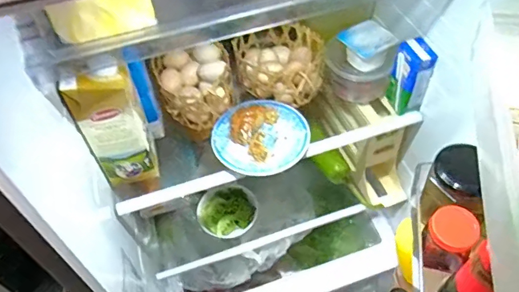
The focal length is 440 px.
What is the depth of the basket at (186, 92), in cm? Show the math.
Edges: (200, 45), (199, 132)
True size ≈ 14.7 cm
Size in pixels = sqrt((200 - 199)^2 + (132 - 45)^2) = 87 px
Distance = focal length * true size / size in pixels = 440 * 14.7 / 87 = 74.3 cm
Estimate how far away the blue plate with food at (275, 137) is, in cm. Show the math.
Edges: (210, 138), (310, 138)
True size ≈ 15.5 cm
Size in pixels = 310 - 210 = 100 px
Distance = focal length * true size / size in pixels = 440 * 15.5 / 100 = 68.2 cm
